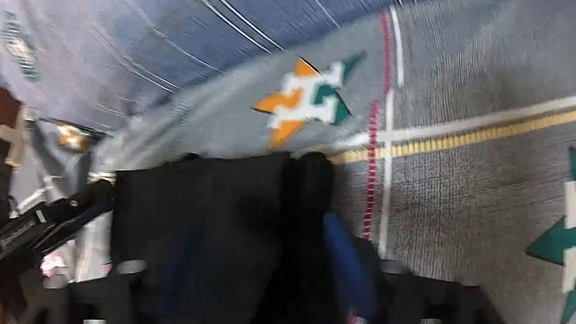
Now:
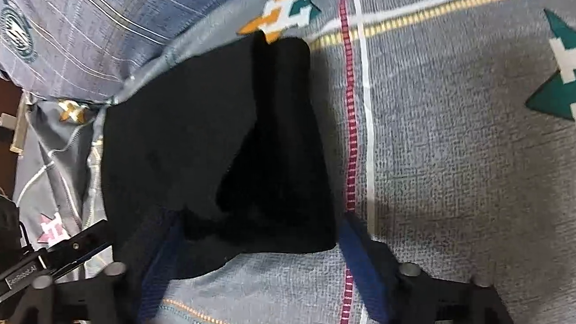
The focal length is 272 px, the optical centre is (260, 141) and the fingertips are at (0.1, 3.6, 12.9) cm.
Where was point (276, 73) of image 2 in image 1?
[301, 201]
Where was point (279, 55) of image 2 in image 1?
[306, 178]
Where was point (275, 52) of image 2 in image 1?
[301, 175]
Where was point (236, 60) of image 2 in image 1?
[263, 179]
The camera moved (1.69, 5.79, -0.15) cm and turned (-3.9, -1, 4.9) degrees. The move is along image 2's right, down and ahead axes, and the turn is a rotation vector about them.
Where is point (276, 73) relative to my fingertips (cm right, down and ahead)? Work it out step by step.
Match in image 1: (301, 201)
Lens distortion: small
With the camera's turn undone = (301, 201) rotated by (3.9, 1, -4.9) degrees = (309, 178)
Parallax in y = 178 - 73 = 105 px
Pixels from centre = 178 - 141 = 37 px
Depth = (focal length × move down - pixels from centre × move ahead) / parallax = (272 × 5.79 - 37 × (-0.15)) / 105 = (1574.88 - (-5.55)) / 105 = 1580.43 / 105 = 15.1 cm
Right of the camera = (x - centre x) × depth / focal length = (276 - 260) × 15.1 / 272 = 0.9 cm
Down from the camera = (y - centre y) × depth / focal length = (73 - 141) × 15.1 / 272 = -3.8 cm
From the fingertips = (right, down, depth) - fingertips = (0.9, -3.8, 15.1) - (0.1, 3.6, 12.9) = (0.8, -7.4, 2.2) cm
If I closed now, would that point be between the fingertips? no
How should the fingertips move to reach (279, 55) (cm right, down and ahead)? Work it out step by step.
Match in image 1: (306, 178)
Lens distortion: small
With the camera's turn undone = (306, 178) rotated by (3.9, 1, -4.9) degrees = (313, 155)
Parallax in y = 155 - 55 = 100 px
Pixels from centre = 155 - 141 = 14 px
Depth = (focal length × move down - pixels from centre × move ahead) / parallax = (272 × 5.79 - 14 × (-0.15)) / 100 = (1574.88 - (-2.1)) / 100 = 1576.98 / 100 = 15.8 cm
Right of the camera ≈ 1.2 cm
Down from the camera ≈ -5.2 cm
From the fingertips = (right, down, depth) - fingertips = (1.2, -5.2, 15.8) - (0.1, 3.6, 12.9) = (1.1, -8.8, 2.9) cm
If I closed now, would that point be between the fingertips? no
